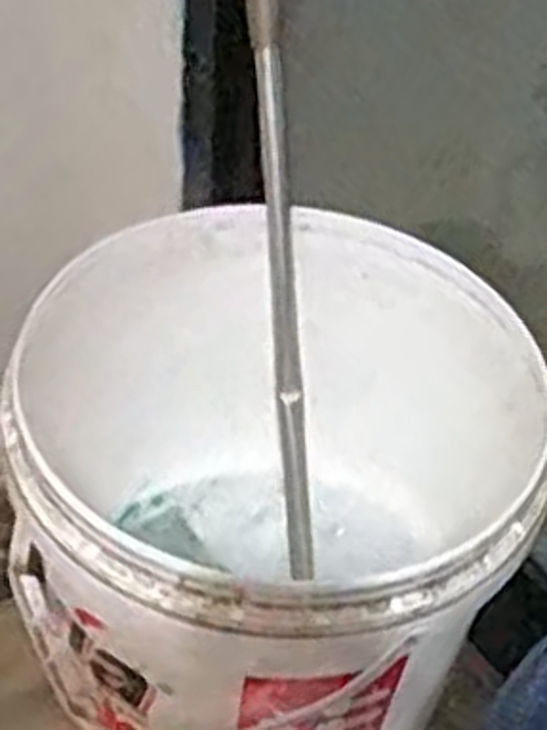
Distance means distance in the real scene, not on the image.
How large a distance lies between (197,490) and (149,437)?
0.210 ft

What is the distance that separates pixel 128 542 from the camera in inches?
23.92

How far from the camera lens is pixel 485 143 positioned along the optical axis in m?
0.74

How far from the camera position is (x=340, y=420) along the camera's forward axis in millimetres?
857

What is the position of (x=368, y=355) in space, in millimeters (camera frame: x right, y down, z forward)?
(64, -6, 835)

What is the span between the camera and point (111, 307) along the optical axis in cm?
80.0

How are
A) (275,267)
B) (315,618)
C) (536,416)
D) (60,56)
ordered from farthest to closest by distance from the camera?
(60,56), (275,267), (536,416), (315,618)

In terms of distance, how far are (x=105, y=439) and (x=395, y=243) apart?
246mm

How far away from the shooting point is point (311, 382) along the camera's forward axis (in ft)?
2.80

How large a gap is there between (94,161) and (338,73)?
18.37 inches

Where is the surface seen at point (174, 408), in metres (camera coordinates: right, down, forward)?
(-0.069, 0.031, 0.875)

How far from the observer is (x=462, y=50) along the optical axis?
743 millimetres

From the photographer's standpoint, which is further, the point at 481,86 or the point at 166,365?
the point at 166,365

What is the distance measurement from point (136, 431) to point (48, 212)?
41.2 cm

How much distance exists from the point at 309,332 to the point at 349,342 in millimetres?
28

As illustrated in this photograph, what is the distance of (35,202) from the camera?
121.4cm

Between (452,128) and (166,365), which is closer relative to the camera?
(452,128)

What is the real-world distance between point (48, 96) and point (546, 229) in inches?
23.33

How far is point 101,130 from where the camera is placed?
1191 millimetres

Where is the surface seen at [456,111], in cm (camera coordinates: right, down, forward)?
(11.1, -15.2, 75.4)

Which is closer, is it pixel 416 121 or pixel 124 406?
pixel 416 121

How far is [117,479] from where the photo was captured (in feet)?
2.92

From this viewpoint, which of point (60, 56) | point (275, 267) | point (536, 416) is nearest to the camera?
point (536, 416)
